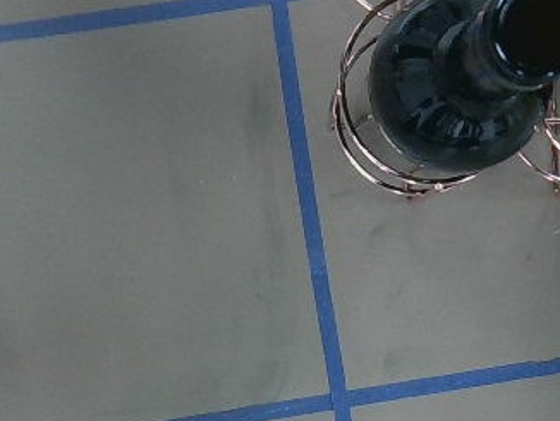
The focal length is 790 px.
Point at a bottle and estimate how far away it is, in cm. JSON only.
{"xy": [466, 67], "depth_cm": 25.0}
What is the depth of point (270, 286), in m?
0.464
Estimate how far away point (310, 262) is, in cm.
46.4
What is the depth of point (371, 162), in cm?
42.6
